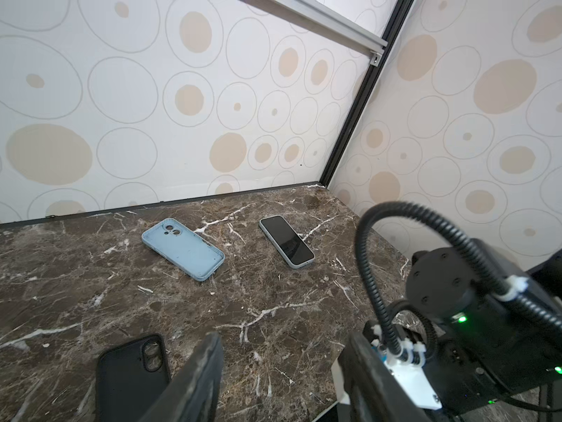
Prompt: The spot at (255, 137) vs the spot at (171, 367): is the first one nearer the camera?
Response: No

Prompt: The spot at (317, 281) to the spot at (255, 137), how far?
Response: About 0.381 m

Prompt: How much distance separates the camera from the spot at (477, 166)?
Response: About 0.586 m

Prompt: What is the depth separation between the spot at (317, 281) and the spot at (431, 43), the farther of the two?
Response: About 0.120 m

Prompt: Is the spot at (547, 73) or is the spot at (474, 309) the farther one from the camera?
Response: The spot at (547, 73)

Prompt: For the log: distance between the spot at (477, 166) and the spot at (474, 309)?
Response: About 0.577 m

